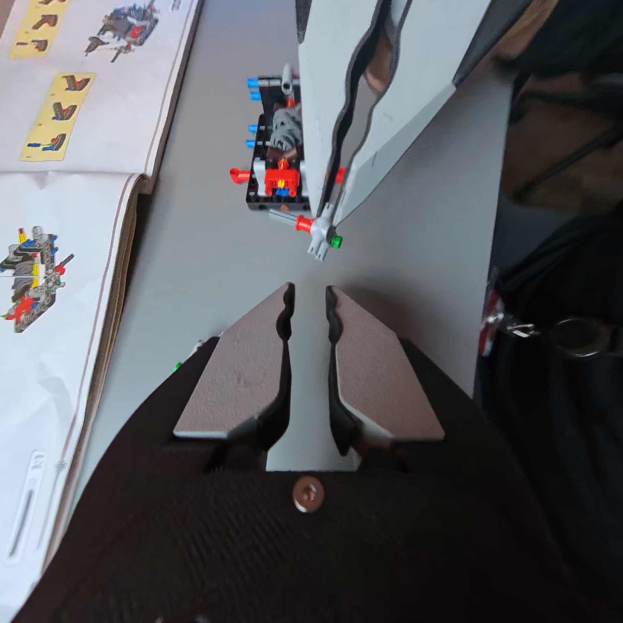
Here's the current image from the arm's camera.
the spot at pixel column 294, row 410 depth value:
15.8cm.
the spot at pixel column 146, row 16 camera distance:
25.6cm.
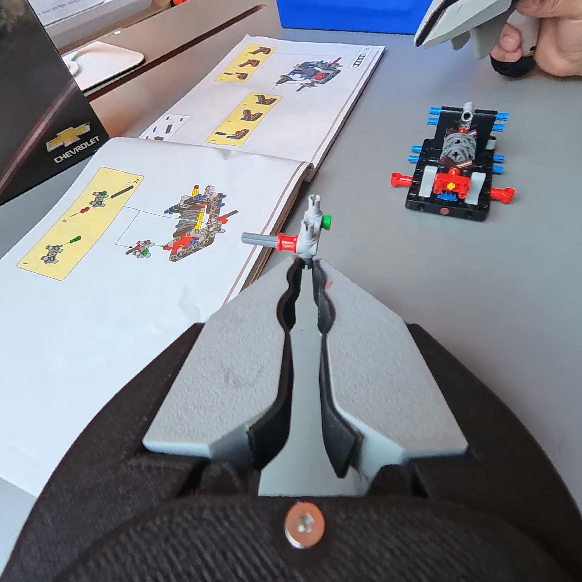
the spot at pixel column 548, row 25 depth value:
28.9cm.
the spot at pixel column 323, row 353 camera distance:
8.7cm.
